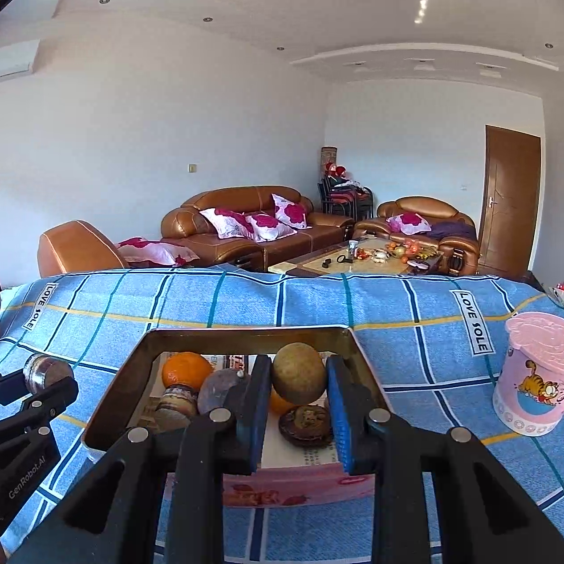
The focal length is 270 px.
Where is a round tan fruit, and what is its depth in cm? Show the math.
Position in the image: (298, 374)
Edge pixels: (299, 342), (299, 404)
Size in pixels = 404 − 342 = 62 px
Physical size ≈ 2.7 cm
Depth = focal length × physical size ÷ size in pixels = 270 × 2.7 ÷ 62 = 11.8 cm
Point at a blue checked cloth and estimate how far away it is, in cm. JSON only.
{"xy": [407, 323], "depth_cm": 28.8}
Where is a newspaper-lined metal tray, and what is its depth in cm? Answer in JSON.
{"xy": [291, 476], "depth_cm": 11.7}
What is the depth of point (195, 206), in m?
2.355
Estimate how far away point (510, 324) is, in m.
0.188
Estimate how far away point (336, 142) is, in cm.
400.7
